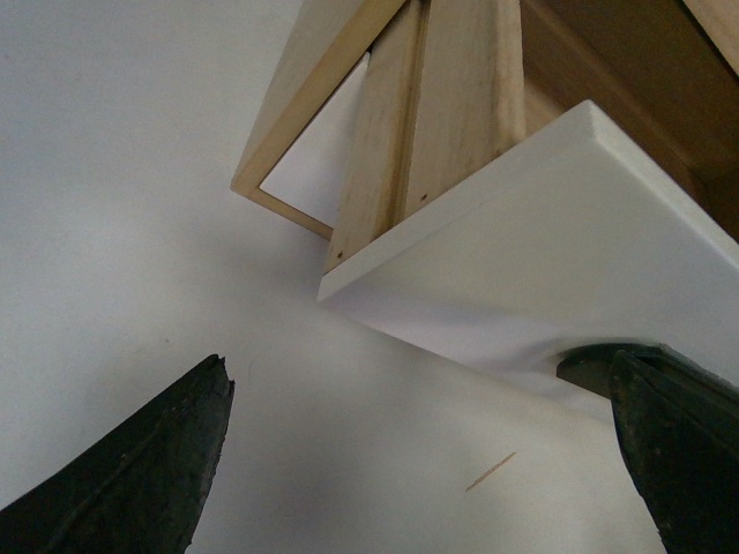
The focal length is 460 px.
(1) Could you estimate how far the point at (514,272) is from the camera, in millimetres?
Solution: 92 millimetres
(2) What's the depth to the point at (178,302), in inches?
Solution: 8.6 inches
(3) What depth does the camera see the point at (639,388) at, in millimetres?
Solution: 88 millimetres
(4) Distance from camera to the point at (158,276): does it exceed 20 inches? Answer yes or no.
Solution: no
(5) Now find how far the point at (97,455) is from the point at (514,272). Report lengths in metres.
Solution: 0.079 metres
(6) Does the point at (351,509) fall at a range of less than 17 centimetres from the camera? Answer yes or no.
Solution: no
